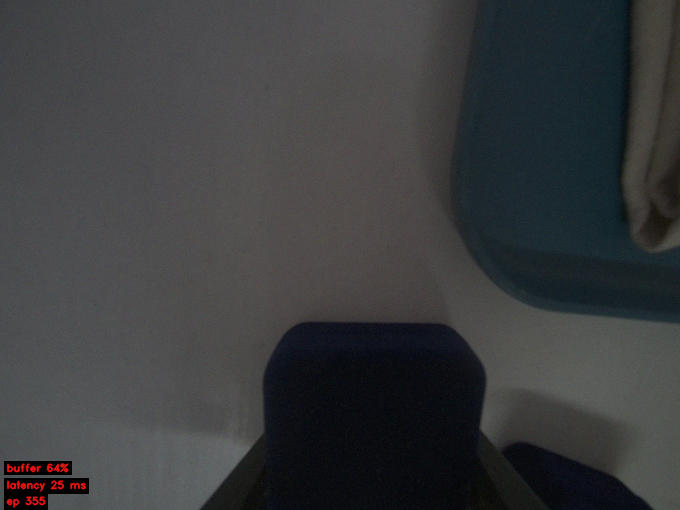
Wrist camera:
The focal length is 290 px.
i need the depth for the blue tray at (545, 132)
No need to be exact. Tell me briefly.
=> It's 3 inches away.
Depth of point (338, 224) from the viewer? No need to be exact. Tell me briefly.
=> Point (338, 224) sits about 3 inches away.
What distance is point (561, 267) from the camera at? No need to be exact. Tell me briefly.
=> 3 inches or so.
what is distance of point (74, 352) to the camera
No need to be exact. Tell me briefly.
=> Depth: 4 inches.
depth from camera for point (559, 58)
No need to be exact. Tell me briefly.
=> 3 inches from the camera.
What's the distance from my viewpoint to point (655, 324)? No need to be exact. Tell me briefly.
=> About 4 inches from the camera.
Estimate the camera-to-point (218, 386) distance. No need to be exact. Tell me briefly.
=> The camera is 4 inches from point (218, 386).
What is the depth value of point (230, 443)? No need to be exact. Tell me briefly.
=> Depth: 4 inches.
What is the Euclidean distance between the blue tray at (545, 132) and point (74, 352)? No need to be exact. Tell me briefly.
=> Estimated: 6 inches.
